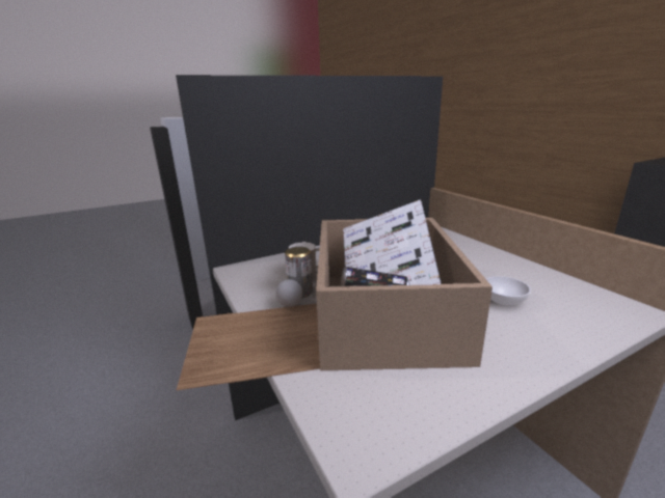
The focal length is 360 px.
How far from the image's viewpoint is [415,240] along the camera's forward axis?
82.5cm

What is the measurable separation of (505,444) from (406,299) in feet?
3.141

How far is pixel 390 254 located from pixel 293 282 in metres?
0.241

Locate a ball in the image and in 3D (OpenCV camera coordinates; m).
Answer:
(289, 293), at (-0.102, 0.105, 0.864)

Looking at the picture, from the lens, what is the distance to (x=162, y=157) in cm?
159.9

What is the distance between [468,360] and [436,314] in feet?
0.394

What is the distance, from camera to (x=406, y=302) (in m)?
0.631

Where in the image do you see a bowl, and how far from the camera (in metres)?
(508, 289), 0.927 metres

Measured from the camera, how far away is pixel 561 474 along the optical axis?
1.135 meters

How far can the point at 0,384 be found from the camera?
1.580 metres

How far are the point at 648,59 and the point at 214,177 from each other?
248.0cm

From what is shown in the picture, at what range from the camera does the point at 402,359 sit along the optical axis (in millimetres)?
676

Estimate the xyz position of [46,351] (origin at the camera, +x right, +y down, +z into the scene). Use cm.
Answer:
(-140.3, 50.2, 178.9)

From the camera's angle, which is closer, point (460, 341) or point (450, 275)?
point (460, 341)

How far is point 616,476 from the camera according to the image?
39.92 inches

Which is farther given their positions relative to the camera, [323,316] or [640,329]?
[640,329]

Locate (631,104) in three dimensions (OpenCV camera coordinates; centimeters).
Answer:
(176.0, -85.4, 215.0)

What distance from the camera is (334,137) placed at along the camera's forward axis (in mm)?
1182

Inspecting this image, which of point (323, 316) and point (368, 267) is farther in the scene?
point (368, 267)

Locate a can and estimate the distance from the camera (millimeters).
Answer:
[299,268], 907 millimeters
